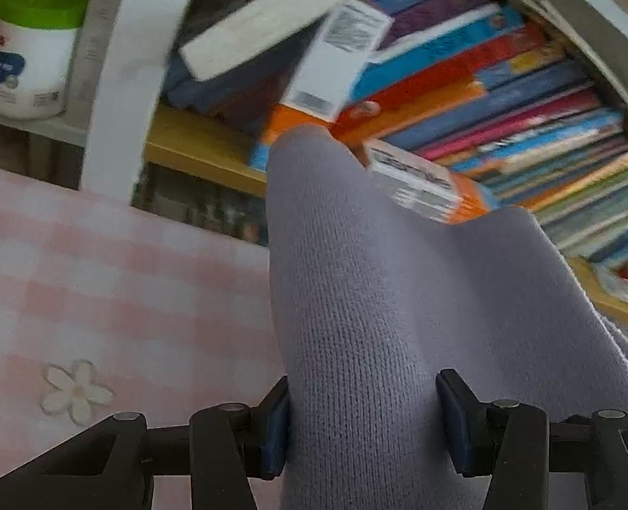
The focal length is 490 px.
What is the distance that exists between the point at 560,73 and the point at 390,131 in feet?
0.566

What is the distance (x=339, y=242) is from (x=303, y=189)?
31mm

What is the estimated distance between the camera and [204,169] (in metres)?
0.345

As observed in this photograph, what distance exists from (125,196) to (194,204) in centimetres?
7.2

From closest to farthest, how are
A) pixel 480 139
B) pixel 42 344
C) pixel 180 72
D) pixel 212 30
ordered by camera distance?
pixel 42 344
pixel 212 30
pixel 180 72
pixel 480 139

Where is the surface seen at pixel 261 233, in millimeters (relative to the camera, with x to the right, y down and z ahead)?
(-45, -18, 421)

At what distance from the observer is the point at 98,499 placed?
0.065 metres

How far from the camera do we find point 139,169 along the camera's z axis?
32.4 cm

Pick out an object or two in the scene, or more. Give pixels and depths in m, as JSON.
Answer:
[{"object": "lilac knit garment", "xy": [371, 339], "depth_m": 0.128}, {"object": "white jar", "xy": [27, 60], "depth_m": 0.306}, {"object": "white upright post", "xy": [137, 15], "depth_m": 0.249}]

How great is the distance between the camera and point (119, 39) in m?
0.257

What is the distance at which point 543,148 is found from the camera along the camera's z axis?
0.433 m

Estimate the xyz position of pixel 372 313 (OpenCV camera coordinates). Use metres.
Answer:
(0.016, 0.016, 0.134)

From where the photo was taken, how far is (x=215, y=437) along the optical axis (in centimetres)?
8.5

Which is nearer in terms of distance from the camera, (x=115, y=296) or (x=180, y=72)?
(x=115, y=296)

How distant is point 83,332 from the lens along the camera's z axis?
241 mm

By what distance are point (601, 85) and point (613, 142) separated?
9.4cm

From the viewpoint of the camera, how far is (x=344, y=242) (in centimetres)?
15.5

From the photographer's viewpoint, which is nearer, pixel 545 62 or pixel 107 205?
pixel 107 205
